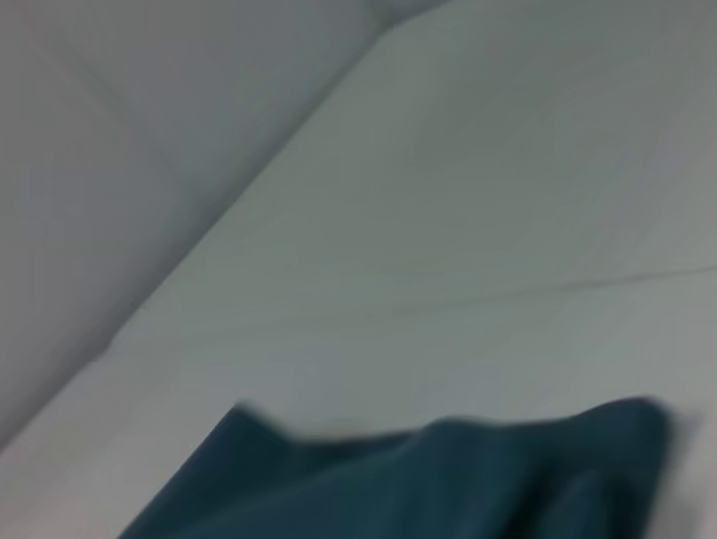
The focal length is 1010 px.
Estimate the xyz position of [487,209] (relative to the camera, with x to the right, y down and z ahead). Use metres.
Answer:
(0.089, -0.041, 0.693)

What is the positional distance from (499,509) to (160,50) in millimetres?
738

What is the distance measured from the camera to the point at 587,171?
0.65m

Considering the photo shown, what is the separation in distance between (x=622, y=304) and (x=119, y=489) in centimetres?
35.7

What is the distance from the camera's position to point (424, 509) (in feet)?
1.52

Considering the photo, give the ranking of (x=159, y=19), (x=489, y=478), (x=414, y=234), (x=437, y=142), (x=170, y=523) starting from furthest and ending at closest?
1. (x=159, y=19)
2. (x=437, y=142)
3. (x=414, y=234)
4. (x=170, y=523)
5. (x=489, y=478)

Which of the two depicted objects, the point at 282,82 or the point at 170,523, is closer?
the point at 170,523

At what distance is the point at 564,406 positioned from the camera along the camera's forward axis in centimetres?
46.8

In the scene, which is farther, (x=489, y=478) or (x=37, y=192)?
(x=37, y=192)

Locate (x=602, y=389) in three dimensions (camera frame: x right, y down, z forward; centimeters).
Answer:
(11.0, 5.4, 46.2)

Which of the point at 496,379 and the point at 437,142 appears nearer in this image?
the point at 496,379

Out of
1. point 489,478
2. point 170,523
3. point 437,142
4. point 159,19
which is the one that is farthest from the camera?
point 159,19

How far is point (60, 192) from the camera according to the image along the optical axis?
962 millimetres

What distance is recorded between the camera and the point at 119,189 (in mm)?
1004

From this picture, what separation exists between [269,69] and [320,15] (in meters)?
0.10

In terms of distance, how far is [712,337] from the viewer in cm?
44.7

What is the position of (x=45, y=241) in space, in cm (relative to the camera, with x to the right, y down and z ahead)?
(-29.4, -2.7, 95.0)

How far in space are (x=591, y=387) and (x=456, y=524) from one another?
89 millimetres

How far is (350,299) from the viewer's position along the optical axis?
70.7cm

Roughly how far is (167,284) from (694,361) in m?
0.66

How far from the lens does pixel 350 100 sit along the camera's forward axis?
1.16 metres

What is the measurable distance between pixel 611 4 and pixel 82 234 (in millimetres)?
534

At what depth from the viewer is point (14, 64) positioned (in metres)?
0.93
